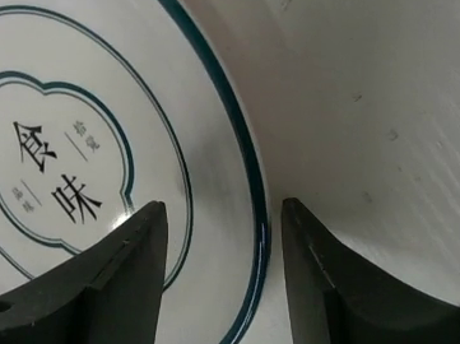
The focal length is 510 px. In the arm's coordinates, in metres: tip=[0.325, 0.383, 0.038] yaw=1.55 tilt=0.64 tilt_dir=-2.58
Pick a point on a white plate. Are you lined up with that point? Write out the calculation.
White plate: at (23, 130)
Spot straight below the gripper: (230, 203)
Gap right in the picture ≈ -0.081 m
Gap up in the picture ≈ 0.013 m
Picture right, in the arm's axes = (cos(yaw), sin(yaw)) = (cos(1.55), sin(1.55)) = (0.021, 1.000)
Picture up, in the arm's axes = (-sin(yaw), cos(yaw)) = (-1.000, 0.021)
Move = gap right × picture right + gap up × picture up = -0.081 × (0.021, 1.000) + 0.013 × (-1.000, 0.021) = (-0.015, -0.081) m
New position = tip + move = (0.325, 0.383) + (-0.015, -0.081) = (0.310, 0.302) m
Length of the move = √((-0.015)² + (-0.081)²) = 0.082 m
Lined up (within 0.02 m)? 0.082 ≥ 0.02, so no
